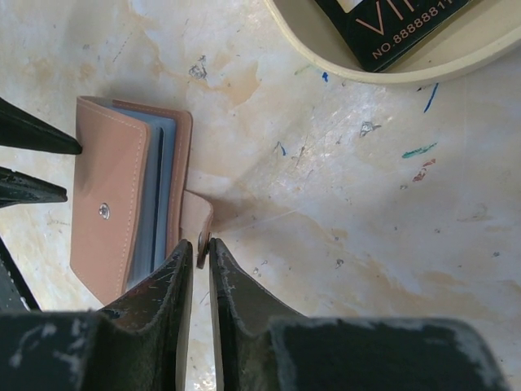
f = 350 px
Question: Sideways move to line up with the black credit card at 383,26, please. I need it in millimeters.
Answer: Right by 60 mm.

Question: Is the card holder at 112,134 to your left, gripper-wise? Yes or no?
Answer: Yes.

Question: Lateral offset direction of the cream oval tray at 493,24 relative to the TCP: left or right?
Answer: Right.

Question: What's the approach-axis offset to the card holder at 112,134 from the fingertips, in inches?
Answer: 2.2 in.

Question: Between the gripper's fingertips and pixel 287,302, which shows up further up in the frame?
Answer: The gripper's fingertips.

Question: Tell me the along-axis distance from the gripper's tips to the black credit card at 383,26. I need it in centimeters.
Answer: 3.5 cm.

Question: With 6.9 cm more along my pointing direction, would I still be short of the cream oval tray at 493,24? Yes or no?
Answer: No.

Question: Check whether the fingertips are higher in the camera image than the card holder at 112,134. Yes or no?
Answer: No.

